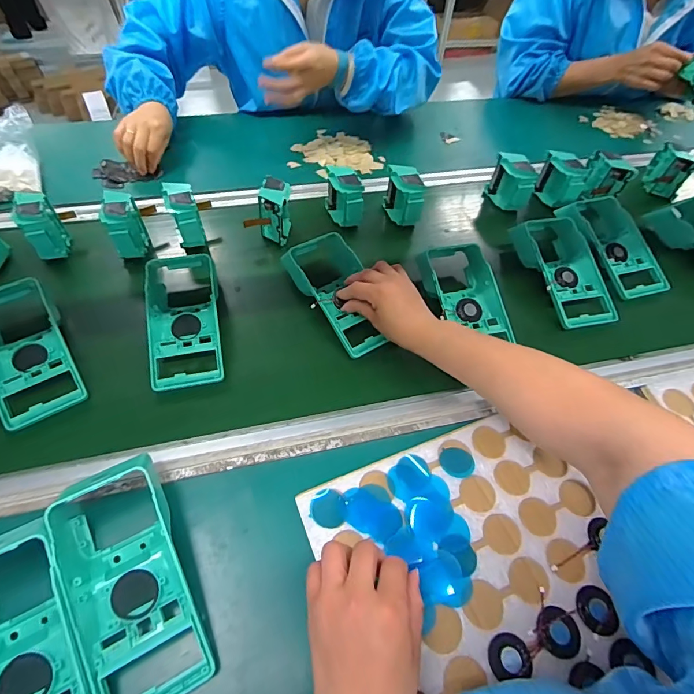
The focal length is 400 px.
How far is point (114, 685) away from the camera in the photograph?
29.9cm

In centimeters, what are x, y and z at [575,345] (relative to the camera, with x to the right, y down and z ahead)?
(40.8, -0.2, 72.6)

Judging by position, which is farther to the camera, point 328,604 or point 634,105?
point 634,105

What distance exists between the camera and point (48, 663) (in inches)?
11.56

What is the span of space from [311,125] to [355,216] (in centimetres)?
43.4

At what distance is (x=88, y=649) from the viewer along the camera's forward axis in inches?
11.64

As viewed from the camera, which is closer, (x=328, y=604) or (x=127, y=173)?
(x=328, y=604)

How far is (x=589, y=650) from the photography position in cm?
33.0

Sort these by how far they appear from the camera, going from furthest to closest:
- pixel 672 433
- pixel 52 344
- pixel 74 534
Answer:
pixel 52 344, pixel 74 534, pixel 672 433

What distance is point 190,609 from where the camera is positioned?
31.8cm

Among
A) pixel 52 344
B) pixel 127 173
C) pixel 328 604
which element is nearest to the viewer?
pixel 328 604

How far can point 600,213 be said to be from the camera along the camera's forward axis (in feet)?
2.27

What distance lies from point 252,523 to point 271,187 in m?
0.45

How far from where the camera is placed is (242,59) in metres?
0.81

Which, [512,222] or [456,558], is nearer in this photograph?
[456,558]

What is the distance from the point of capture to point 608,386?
346 millimetres

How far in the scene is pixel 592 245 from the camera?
0.61 metres

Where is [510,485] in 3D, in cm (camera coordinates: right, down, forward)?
(16.3, 13.9, 40.6)

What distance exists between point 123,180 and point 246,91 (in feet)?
1.25

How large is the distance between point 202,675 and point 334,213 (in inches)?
23.72

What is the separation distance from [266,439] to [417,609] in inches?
8.32

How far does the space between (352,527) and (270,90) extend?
68.0 cm

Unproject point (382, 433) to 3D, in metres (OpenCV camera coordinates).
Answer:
(0.038, 0.095, 0.438)
